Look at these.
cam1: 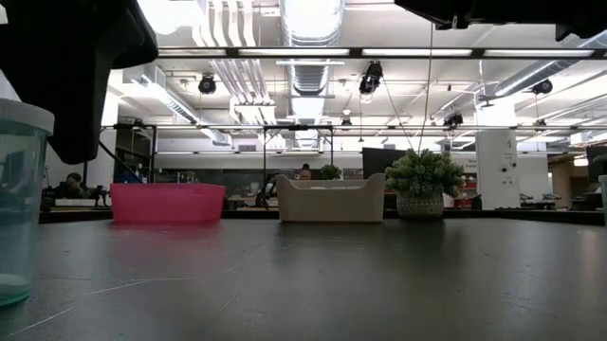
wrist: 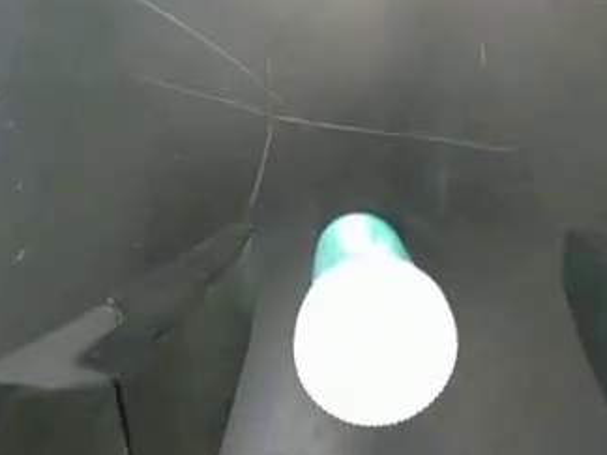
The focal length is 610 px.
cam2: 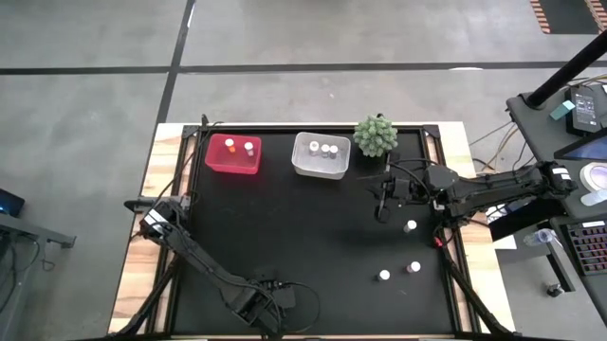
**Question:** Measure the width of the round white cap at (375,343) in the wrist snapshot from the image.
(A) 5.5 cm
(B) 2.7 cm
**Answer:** B

